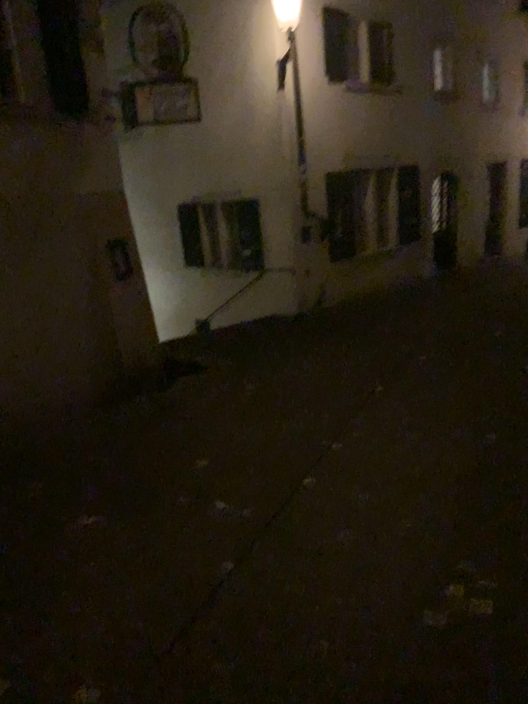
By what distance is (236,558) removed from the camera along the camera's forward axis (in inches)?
118

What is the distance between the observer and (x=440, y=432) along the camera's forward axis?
4707 millimetres

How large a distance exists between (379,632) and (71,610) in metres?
1.32

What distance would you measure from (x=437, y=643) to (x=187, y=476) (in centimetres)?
222

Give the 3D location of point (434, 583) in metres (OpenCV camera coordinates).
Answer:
(0.77, 1.07, 2.64)

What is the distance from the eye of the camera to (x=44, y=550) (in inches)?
122

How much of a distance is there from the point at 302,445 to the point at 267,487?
0.83 meters

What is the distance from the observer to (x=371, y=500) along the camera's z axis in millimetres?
3582

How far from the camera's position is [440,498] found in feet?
11.6

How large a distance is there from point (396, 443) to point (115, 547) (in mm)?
2356

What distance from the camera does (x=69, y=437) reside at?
4875 millimetres

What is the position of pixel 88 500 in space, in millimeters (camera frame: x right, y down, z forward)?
(-1106, 989, 3709)

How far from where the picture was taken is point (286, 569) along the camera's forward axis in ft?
9.37

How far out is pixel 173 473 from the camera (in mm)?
4145

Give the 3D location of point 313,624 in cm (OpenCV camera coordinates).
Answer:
(21, 115, 241)

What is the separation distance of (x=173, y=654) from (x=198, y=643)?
0.11m

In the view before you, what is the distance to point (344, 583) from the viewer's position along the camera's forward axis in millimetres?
2689
